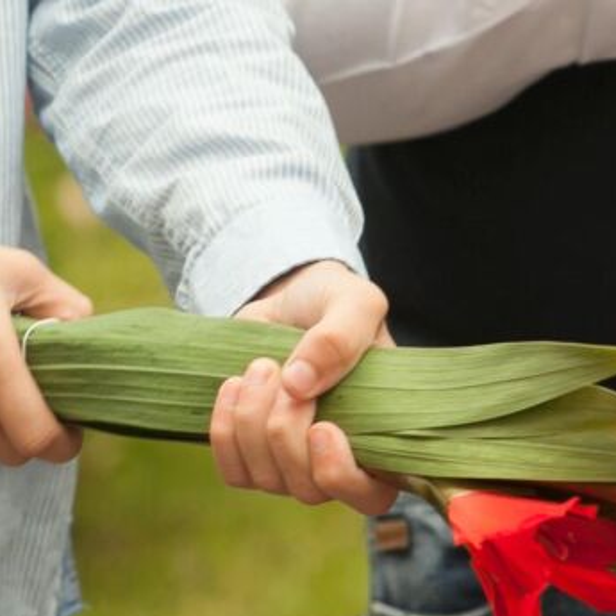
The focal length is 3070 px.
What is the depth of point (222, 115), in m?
1.286
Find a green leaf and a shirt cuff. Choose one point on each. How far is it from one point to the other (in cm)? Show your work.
Green leaf: at (359, 400), depth ≈ 121.6 cm
Shirt cuff: at (265, 252), depth ≈ 127.0 cm
Gap across the image ≈ 7.6 cm
Depth gap = 127.0 − 121.6 = 5.4 cm
Total distance = √(gap across the image² + depth gap²) = √(7.6² + 5.4²) = 9.3 cm
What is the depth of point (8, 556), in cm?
133.9
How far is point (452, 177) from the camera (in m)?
1.504
